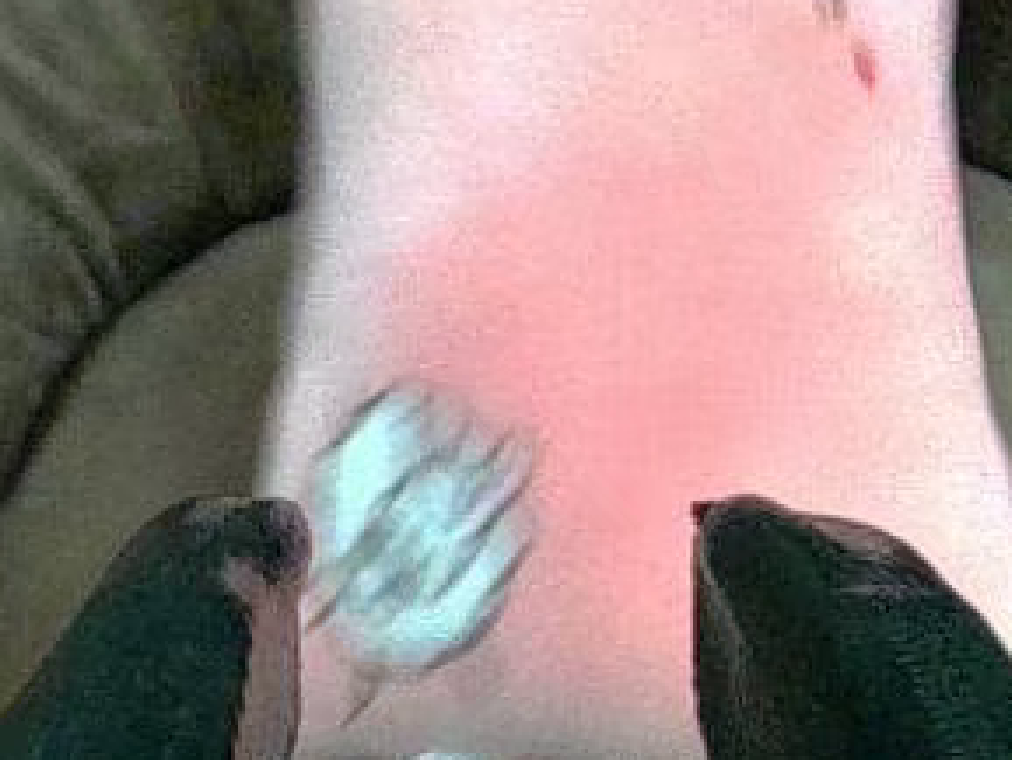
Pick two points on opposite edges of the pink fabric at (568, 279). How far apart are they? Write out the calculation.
Real size ≈ 22.8 cm
Endpoints: (293, 311), (961, 234)
Size in the image = √((961 − 293)² + (311 − 234)²) = 672 px
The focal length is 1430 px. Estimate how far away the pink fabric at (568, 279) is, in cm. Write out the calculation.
Distance from the camera = focal length × real size / size in the image = 1430 × 22.8 / 672 = 48.5 cm
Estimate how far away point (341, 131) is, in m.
0.50
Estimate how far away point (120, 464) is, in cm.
60.1
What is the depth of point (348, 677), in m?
0.45
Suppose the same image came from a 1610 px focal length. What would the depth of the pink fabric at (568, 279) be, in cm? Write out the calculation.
Distance from the camera = focal length × real size / size in the image = 1610 × 22.8 / 672 = 54.6 cm
